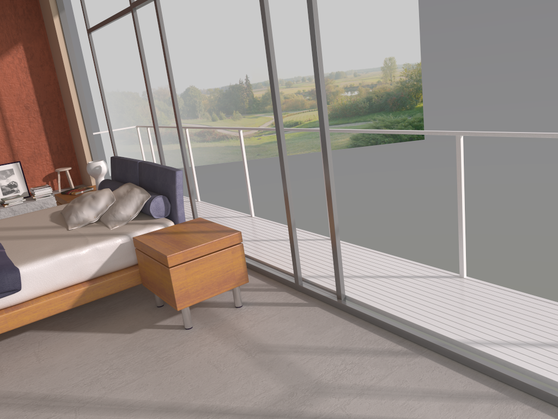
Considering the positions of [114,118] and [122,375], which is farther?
[114,118]

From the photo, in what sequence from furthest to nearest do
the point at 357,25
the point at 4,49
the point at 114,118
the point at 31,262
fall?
the point at 114,118 > the point at 357,25 > the point at 4,49 > the point at 31,262

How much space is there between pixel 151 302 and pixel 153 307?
10 centimetres

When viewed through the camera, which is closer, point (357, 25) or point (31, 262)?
point (31, 262)

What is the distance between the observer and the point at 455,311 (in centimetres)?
292

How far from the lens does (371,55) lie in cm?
2267

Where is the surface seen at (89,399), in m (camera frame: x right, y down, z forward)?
(-1.04, 1.04, 2.65)

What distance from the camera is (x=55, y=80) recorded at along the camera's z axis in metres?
7.41

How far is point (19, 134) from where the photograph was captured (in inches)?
285

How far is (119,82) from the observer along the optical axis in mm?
23650

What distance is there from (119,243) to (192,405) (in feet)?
5.02

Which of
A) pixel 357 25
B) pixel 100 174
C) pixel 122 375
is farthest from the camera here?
pixel 357 25

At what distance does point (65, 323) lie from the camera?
3.60m

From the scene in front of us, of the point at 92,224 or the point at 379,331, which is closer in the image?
the point at 379,331

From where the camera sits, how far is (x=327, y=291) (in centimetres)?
344

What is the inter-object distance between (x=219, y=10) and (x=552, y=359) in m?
22.8

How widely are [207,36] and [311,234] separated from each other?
20.4 m

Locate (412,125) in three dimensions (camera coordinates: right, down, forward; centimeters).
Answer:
(646, -408, 2344)

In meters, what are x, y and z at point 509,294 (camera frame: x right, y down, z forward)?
(1.45, 0.53, 3.03)

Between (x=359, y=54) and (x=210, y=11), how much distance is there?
7250 mm

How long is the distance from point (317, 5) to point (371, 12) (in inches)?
98.3

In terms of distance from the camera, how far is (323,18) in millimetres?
22340

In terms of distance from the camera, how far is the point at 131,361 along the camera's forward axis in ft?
9.74
